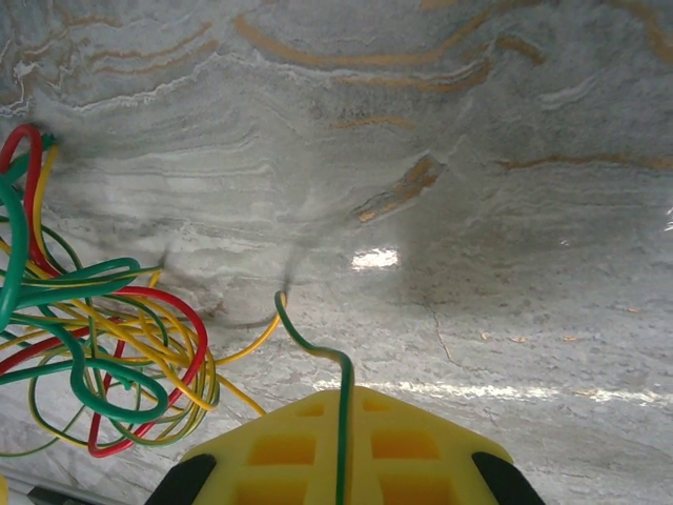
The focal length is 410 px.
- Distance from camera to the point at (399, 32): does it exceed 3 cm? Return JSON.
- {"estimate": true}
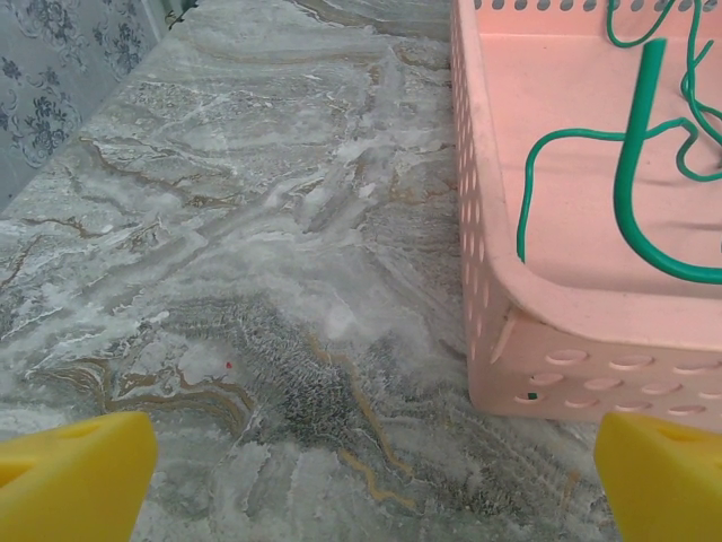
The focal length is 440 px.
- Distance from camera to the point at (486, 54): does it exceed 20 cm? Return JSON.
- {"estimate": true}
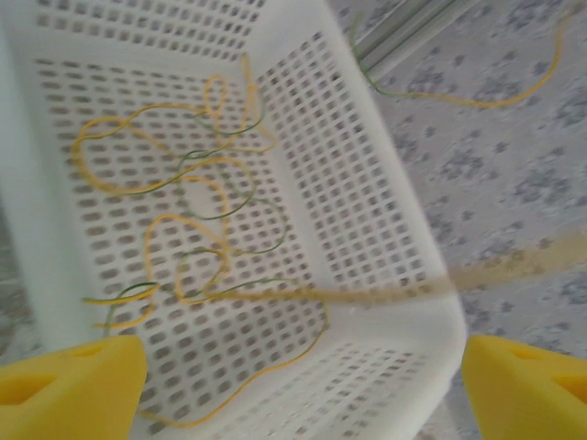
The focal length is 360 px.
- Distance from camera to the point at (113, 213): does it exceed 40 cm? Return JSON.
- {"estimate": false}
